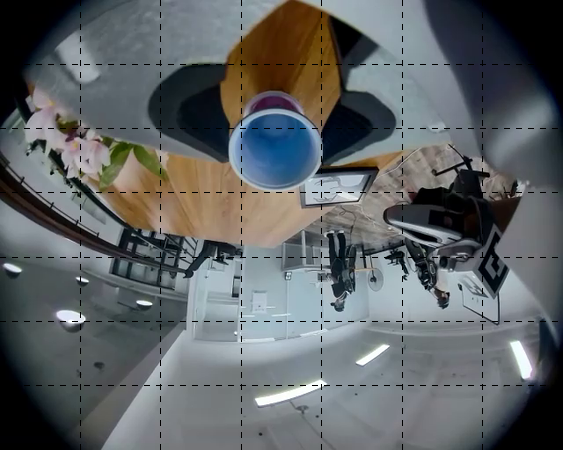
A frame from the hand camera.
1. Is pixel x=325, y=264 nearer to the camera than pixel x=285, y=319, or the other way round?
Pixel x=285, y=319
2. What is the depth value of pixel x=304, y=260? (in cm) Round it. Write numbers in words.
Two hundred forty-one centimetres
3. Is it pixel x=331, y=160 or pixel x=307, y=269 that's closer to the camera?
Pixel x=331, y=160
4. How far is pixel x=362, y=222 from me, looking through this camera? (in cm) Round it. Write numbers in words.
Two hundred twenty-seven centimetres
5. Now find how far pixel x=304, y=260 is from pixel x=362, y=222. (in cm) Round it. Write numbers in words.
One hundred thirty-one centimetres
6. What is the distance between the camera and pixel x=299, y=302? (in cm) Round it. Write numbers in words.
Three hundred three centimetres
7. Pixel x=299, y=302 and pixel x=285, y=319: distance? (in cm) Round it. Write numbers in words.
Fifty-five centimetres
